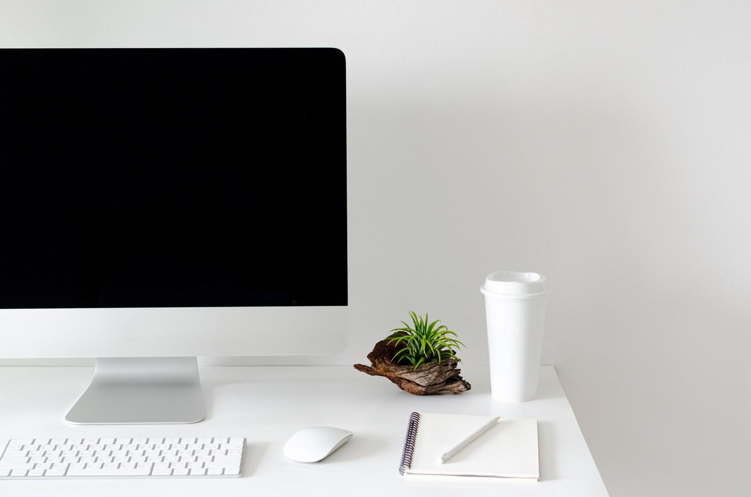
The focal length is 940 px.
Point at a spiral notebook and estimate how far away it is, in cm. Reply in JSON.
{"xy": [478, 454], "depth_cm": 107.0}
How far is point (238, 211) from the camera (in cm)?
118.2
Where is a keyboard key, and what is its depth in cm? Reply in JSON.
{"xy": [110, 471], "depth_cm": 102.2}
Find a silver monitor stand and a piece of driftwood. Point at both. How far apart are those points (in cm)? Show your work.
Silver monitor stand: pixel (140, 392), depth: about 122.0 cm
Piece of driftwood: pixel (413, 376), depth: about 122.3 cm
Difference in the image plane: about 35.3 cm
Depth difference = 122.3 - 122.0 = 0.3 cm
Distance = sqrt(difference in the image plane^2 + depth difference^2) = sqrt(35.3^2 + 0.3^2) = 35.3 cm
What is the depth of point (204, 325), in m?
1.184
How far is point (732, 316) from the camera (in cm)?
137.9
